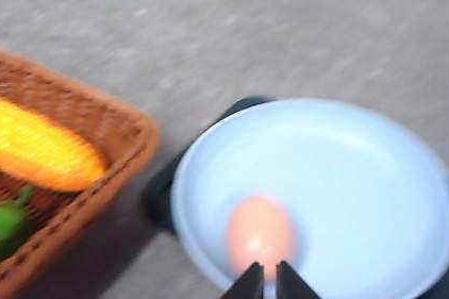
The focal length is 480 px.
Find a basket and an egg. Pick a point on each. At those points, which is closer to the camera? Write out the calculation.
Basket: at (117, 129), depth ≈ 34.6 cm
Egg: at (260, 235), depth ≈ 29.2 cm
Compare the depths: 29.2 < 34.6
Closer to the camera: egg
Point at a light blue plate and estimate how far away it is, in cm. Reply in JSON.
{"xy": [370, 198], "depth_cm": 36.4}
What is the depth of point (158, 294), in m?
0.311
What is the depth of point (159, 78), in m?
0.470
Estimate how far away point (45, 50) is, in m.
0.492
